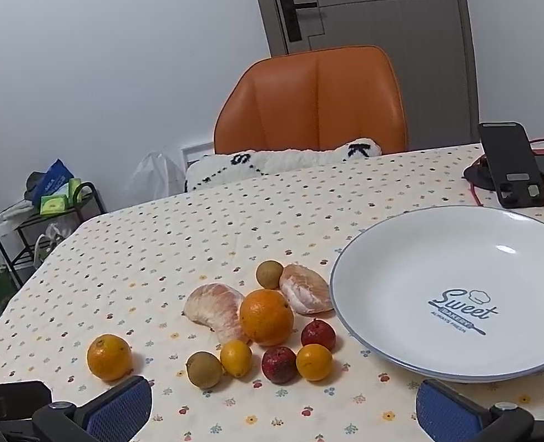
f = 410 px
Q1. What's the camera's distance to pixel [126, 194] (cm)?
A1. 170.5 centimetres

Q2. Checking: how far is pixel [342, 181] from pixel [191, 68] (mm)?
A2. 1406 millimetres

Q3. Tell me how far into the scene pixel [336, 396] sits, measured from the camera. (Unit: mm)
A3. 251 millimetres

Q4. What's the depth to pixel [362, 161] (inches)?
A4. 24.6 inches

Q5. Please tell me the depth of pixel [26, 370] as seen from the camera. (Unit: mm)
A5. 346 millimetres

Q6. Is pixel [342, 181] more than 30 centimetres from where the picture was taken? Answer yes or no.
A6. Yes

